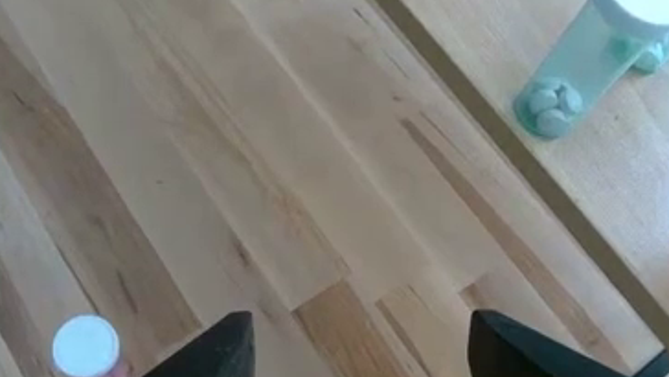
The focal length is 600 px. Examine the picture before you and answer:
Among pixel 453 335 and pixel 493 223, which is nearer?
pixel 453 335

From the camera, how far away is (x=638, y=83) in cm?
24.6

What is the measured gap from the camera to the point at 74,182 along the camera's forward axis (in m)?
0.34

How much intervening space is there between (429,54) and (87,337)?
18.1cm

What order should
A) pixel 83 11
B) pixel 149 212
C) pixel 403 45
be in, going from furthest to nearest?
1. pixel 403 45
2. pixel 83 11
3. pixel 149 212

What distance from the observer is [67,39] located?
38.0cm

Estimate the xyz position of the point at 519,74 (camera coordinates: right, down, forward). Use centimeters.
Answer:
(7.1, -4.4, 23.6)

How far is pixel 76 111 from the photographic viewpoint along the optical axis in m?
0.36

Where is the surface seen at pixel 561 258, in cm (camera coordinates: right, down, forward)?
(14.3, 4.5, 37.8)

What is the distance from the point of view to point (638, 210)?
0.708 feet

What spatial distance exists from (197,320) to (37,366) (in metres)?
0.08

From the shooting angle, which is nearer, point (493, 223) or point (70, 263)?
point (70, 263)

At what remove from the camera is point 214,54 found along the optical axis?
1.302 feet

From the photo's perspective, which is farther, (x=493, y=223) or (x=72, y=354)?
(x=493, y=223)

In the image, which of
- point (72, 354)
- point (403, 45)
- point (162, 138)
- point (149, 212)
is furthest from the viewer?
point (403, 45)

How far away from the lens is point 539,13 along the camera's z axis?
0.25m

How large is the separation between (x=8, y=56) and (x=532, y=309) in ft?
1.17

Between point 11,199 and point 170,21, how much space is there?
0.16 m

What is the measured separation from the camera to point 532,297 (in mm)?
362

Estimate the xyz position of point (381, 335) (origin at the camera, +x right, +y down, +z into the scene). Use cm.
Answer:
(2.6, 8.3, 33.1)

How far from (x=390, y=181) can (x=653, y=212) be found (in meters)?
0.18

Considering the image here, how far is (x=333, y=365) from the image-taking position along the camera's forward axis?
12.52 inches

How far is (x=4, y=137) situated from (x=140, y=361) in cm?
15.6
